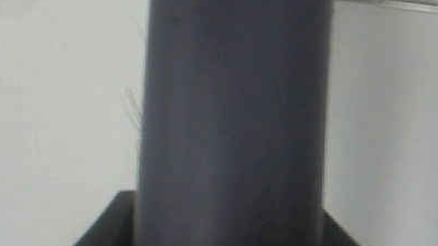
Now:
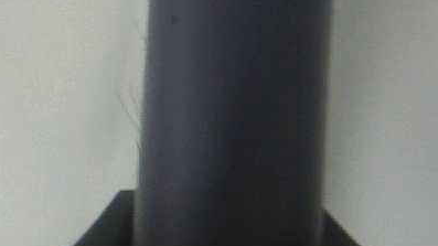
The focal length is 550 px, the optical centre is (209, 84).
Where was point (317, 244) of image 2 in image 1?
on the gripper
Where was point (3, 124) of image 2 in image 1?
[23, 238]
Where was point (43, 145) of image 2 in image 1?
out of view
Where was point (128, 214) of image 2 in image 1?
on the gripper
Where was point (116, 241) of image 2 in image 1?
on the gripper
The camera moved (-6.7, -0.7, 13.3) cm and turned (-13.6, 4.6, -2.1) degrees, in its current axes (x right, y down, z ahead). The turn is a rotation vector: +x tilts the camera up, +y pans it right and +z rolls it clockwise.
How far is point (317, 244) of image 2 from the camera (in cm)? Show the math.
In image 1: it moves with the camera, so can't triangulate
Estimated depth: about 9.2 cm
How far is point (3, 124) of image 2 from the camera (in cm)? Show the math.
In image 1: (23, 238)
Lens distortion: small
Corrected for the turn = (23, 238) rotated by (13.6, -4.6, 2.1) degrees = (-23, 99)
Disparity in x = -23 - 3 = -26 px
Pixels from centre = -23 - 209 = -232 px
Depth = (focal length * move right - pixels from centre * move ahead) / disparity = (550 * (-6.7) - (-232) * 13.3) / (-26) = (-3685 - (-3085.6)) / (-26) = -599.4 / (-26) = 23.1 cm
